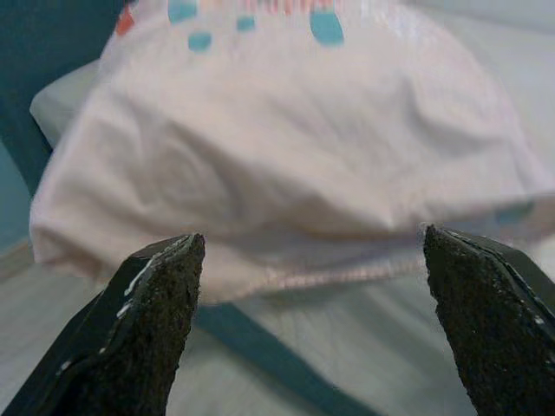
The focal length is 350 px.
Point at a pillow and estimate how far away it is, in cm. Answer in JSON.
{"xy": [299, 136], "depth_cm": 23.3}
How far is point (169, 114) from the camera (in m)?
0.222
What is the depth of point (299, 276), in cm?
31.9
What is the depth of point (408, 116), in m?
0.242
